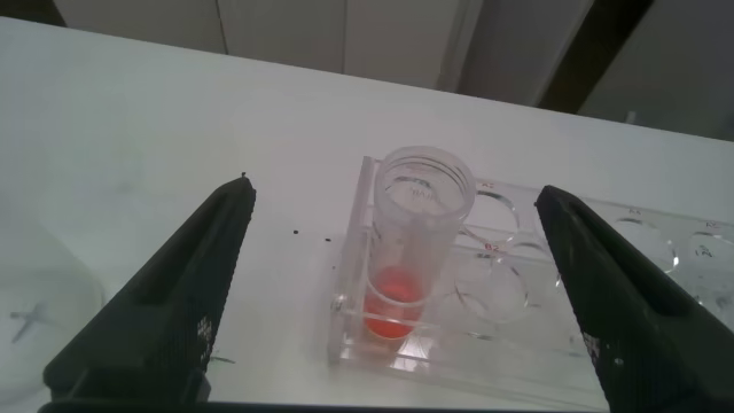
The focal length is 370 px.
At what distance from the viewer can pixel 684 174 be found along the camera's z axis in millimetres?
301

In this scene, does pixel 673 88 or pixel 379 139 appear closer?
pixel 379 139

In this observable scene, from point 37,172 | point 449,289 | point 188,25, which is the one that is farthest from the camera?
point 188,25

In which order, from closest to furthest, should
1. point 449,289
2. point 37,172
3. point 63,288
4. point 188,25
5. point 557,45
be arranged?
point 449,289 < point 63,288 < point 37,172 < point 557,45 < point 188,25

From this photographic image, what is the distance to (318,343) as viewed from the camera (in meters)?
0.198

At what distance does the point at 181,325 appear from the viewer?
0.077 metres

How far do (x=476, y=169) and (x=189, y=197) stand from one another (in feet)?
0.673

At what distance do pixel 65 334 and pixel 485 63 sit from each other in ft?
3.633

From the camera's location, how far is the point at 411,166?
0.118m

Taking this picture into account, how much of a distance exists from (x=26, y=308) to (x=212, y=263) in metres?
0.174

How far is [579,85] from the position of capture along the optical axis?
4.928 feet

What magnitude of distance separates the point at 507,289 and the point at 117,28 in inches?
51.55

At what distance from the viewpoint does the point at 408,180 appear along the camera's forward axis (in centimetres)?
11.8

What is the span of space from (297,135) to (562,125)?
8.91 inches

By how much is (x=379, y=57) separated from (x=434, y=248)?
39.04 inches

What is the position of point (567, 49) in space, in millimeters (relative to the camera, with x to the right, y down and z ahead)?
(504, -400, 917)

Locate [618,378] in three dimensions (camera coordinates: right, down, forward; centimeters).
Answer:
(5.6, 3.7, 8.1)

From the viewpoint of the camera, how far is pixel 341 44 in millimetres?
1115

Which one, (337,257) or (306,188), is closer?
(337,257)

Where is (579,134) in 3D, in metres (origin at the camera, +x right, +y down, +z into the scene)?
(0.184, -0.065, 0.316)

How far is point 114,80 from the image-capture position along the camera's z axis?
0.996 feet

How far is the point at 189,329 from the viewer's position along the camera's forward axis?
0.081 metres

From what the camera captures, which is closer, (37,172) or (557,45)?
(37,172)
